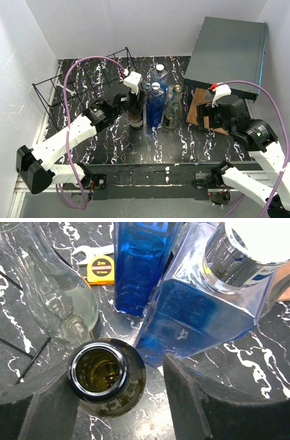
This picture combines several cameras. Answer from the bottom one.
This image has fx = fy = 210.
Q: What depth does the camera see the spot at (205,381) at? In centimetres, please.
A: Maybe 9.5 cm.
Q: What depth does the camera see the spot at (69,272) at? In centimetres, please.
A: Maybe 18.8 cm.
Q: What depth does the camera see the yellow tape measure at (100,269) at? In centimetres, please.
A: Maybe 39.1 cm.
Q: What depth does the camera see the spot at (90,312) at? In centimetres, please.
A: Maybe 23.9 cm.
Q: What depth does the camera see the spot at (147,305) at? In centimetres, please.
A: Maybe 34.5 cm.
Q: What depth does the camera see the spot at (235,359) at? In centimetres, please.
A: Maybe 40.4 cm.
